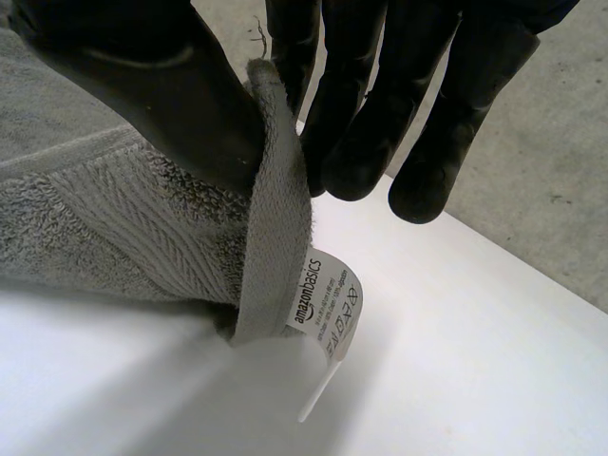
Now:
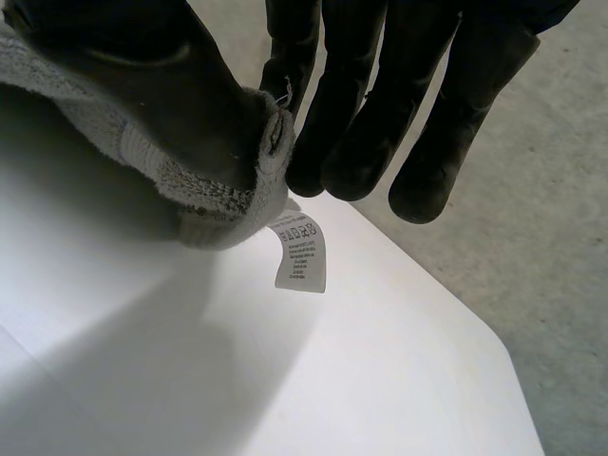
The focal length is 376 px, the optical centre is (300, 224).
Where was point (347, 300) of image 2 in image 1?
[476, 311]
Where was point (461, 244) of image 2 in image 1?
[588, 244]
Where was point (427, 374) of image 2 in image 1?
[585, 389]
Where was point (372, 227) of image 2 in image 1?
[480, 236]
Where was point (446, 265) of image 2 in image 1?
[572, 269]
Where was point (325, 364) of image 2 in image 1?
[473, 376]
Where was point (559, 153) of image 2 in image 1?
out of view
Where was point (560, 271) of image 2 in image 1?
out of view
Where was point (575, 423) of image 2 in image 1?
out of view
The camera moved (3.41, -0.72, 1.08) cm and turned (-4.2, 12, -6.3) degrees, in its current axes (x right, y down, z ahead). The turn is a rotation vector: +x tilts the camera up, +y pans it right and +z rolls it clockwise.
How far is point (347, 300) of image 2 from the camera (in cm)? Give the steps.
Match in image 1: (476, 311)
Lens distortion: small
With the camera's turn undone = (476, 311) rotated by (4.2, -12, 6.3) degrees = (378, 291)
Shift in x = 378 − 347 = 31 px
Pixels from centre = 378 − 300 = 78 px
Depth = (focal length × move right − pixels from centre × move ahead) ÷ shift = (376 × 3.41 − 78 × 1.08) ÷ 31 = (1282.16 − 84.24) ÷ 31 = 1197.92 ÷ 31 = 38.6 cm
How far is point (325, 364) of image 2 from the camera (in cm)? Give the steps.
Match in image 1: (473, 376)
Lens distortion: small
With the camera's turn undone = (473, 376) rotated by (4.2, -12, 6.3) degrees = (367, 348)
Shift in x = 367 − 325 = 42 px
Pixels from centre = 367 − 300 = 67 px
Depth = (focal length × move right − pixels from centre × move ahead) ÷ shift = (376 × 3.41 − 67 × 1.08) ÷ 42 = (1282.16 − 72.36) ÷ 42 = 1209.8 ÷ 42 = 28.8 cm
